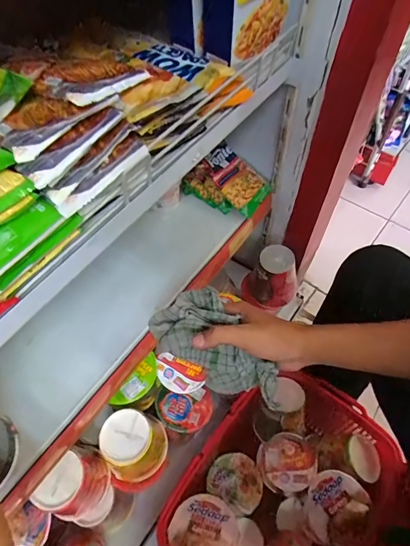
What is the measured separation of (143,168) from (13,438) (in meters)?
0.387

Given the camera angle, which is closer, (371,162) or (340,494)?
(340,494)

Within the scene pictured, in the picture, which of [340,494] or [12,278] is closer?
[12,278]

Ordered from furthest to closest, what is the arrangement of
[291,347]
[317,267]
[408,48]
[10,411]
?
[317,267] > [408,48] > [10,411] > [291,347]

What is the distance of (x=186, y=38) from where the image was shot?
0.435 m

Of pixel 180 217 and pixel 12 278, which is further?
pixel 180 217

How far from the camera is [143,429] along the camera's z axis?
1.785 feet

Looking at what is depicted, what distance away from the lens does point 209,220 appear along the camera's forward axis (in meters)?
0.735

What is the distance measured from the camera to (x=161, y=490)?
0.678 meters

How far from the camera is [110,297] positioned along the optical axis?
22.37 inches

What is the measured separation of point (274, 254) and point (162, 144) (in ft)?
1.323

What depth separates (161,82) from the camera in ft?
1.156

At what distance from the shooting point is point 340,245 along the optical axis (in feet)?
4.737

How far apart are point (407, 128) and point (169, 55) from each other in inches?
43.59

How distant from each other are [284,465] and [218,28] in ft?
2.213

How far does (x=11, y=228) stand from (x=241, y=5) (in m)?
0.326

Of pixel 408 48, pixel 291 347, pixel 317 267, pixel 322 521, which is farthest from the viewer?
pixel 317 267

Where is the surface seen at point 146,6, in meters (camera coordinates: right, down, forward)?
(-0.071, -0.324, 0.431)

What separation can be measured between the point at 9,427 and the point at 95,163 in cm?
37.8

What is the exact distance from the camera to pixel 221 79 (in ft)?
1.281

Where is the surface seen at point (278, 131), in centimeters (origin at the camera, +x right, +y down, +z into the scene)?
(12.6, -24.5, 61.1)

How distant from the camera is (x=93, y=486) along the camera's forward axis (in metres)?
0.555

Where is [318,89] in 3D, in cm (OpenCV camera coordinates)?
(16.5, -26.8, 51.8)
